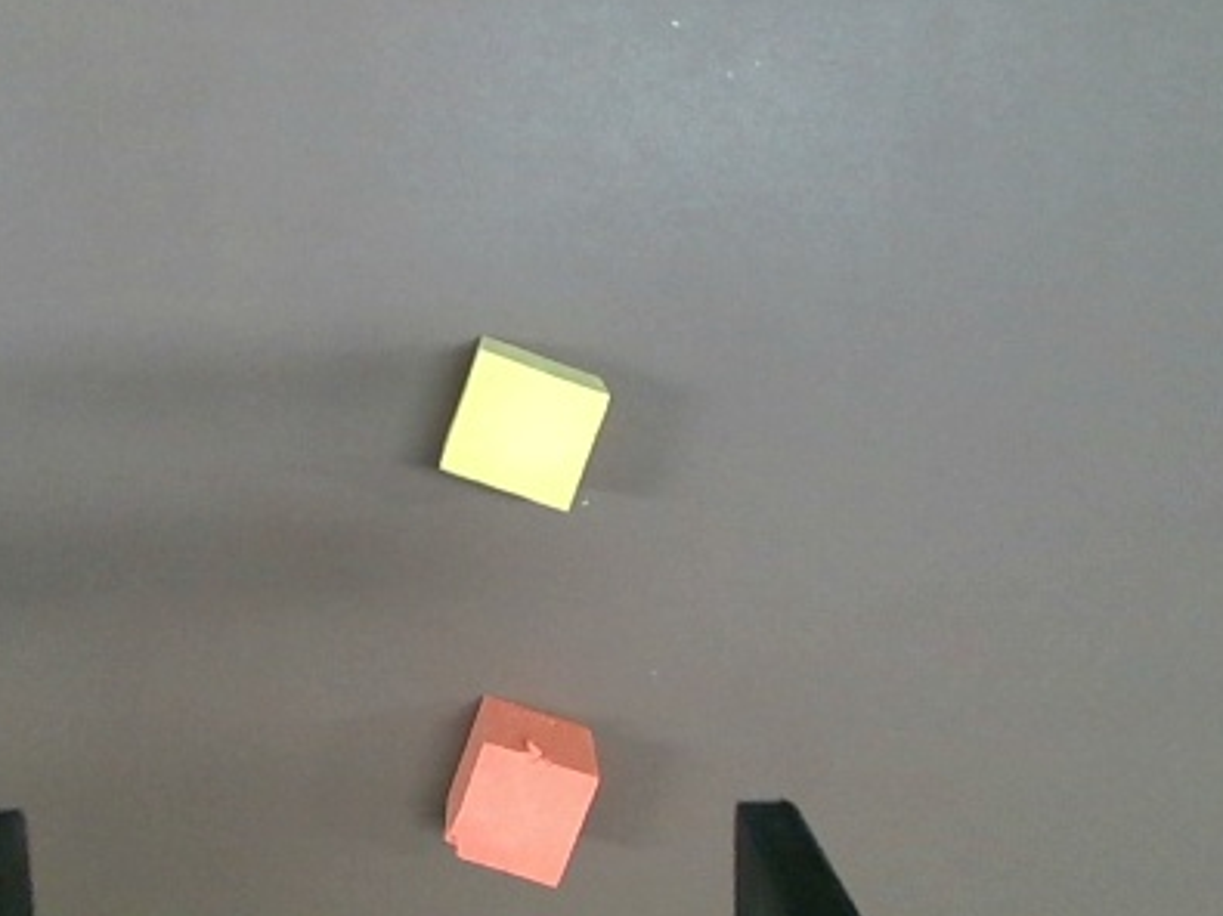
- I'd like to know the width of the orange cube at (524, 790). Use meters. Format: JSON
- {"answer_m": 0.064}
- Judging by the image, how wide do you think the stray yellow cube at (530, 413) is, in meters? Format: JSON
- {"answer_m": 0.063}
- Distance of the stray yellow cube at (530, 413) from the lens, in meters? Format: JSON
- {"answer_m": 0.543}
